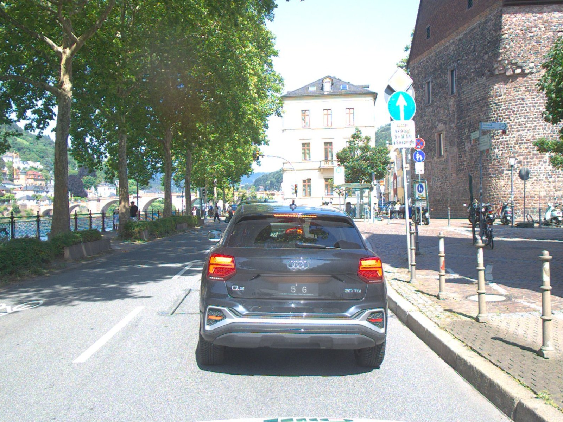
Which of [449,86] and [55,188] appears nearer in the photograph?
[55,188]

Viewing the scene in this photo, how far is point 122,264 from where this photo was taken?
15666 millimetres

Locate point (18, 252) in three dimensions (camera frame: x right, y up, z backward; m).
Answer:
(-6.01, -0.91, -12.95)

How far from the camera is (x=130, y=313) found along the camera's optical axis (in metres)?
8.05

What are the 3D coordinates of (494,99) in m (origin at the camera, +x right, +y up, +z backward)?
(15.04, 7.54, -40.22)

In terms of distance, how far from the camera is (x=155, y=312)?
8058 mm

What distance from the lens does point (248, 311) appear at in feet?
16.2

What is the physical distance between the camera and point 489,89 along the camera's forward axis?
40.6 meters

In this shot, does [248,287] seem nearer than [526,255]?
Yes

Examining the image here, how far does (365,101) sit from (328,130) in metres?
5.53

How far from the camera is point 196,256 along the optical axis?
53.9 ft

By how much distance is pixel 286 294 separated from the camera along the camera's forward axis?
481 centimetres

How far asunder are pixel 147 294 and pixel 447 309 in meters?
5.01

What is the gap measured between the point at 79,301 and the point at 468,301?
242 inches

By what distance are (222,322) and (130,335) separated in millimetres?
2120

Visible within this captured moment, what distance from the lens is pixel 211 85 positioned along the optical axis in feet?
111

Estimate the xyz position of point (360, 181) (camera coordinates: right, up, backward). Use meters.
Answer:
(6.05, 2.16, -43.68)

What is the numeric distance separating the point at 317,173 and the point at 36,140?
42.9 m

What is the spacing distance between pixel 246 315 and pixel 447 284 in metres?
4.31

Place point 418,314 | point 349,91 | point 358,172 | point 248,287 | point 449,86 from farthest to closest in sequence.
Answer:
point 349,91 → point 449,86 → point 358,172 → point 418,314 → point 248,287

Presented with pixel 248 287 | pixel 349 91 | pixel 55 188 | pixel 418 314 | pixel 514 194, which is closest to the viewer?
pixel 248 287

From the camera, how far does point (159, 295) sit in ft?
30.5

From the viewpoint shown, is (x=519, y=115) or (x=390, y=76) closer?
(x=390, y=76)
